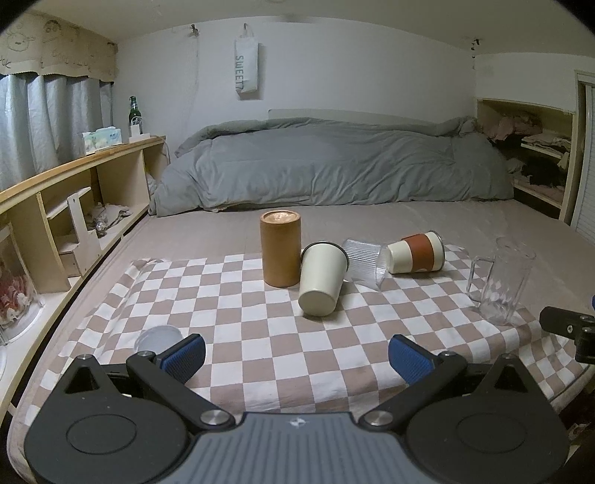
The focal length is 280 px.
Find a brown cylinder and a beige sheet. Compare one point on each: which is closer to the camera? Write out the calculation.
Brown cylinder: pixel (279, 226), depth ≈ 43.3 cm
Beige sheet: pixel (186, 239), depth ≈ 82.1 cm
Depths: 43.3 < 82.1
Answer: brown cylinder
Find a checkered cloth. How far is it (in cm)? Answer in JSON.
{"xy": [273, 358], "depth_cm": 34.3}
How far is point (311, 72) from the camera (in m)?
1.182
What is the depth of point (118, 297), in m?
0.492
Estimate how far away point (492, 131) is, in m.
1.283
